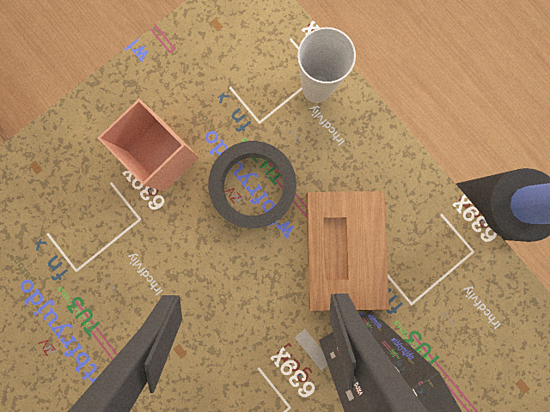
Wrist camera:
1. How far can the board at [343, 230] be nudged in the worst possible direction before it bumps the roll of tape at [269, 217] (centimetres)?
about 1.4 cm
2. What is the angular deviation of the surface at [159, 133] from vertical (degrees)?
about 90 degrees
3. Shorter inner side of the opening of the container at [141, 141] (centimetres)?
about 5.8 cm
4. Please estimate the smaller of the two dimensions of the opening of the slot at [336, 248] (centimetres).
about 2.8 cm
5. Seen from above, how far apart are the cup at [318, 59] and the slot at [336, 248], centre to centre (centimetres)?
about 20.6 cm
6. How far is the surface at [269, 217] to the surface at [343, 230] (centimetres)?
about 9.4 cm
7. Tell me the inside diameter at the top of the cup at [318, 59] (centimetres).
about 5.7 cm
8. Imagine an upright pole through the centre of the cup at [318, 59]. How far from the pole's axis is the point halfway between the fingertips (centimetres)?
about 22.4 cm
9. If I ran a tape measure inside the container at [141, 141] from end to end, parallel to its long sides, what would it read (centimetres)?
about 6.8 cm
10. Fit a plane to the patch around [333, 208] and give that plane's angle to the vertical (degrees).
about 90 degrees
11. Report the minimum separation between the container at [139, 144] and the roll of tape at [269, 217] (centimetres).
about 2.7 cm
